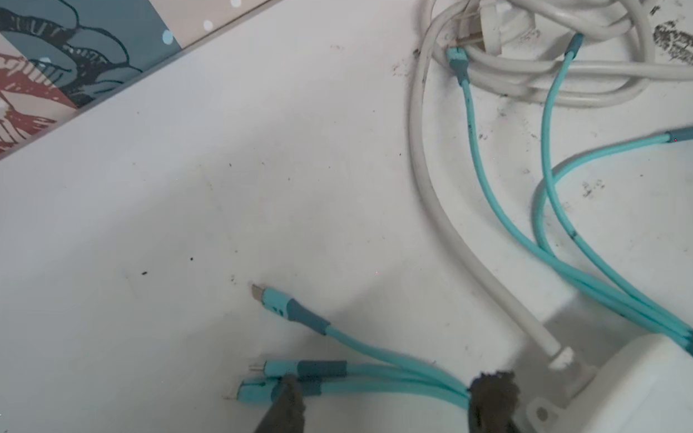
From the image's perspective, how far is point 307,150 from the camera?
21.1cm

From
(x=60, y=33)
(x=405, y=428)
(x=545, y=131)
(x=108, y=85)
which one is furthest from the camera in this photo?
(x=108, y=85)

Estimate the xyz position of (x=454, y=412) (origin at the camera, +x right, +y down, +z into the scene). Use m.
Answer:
(0.040, 0.067, 0.141)

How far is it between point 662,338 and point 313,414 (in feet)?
0.404

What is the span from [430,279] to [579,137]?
0.103m

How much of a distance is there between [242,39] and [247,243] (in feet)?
0.503

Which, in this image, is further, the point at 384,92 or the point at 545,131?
the point at 384,92

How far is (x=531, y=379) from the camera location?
0.139 meters

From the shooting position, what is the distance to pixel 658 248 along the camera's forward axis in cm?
14.7

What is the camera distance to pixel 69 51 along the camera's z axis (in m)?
0.280

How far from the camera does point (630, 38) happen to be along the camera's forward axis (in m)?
0.195

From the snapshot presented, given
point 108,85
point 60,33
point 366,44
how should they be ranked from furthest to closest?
point 108,85 → point 60,33 → point 366,44

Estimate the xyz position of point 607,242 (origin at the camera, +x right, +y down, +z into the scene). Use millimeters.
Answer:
(113, 10, 152)

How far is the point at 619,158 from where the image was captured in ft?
0.547

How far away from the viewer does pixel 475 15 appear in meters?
0.210

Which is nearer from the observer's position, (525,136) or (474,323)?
(474,323)

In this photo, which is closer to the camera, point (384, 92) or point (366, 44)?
point (384, 92)

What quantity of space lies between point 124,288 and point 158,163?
0.071 meters

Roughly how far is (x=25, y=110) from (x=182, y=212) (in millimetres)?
180

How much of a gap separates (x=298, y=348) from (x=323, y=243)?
1.75 inches

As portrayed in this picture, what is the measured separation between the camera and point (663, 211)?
15.2 cm

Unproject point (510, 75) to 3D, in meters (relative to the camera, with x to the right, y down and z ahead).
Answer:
(0.093, -0.075, 0.199)

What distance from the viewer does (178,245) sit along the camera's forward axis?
0.202 meters
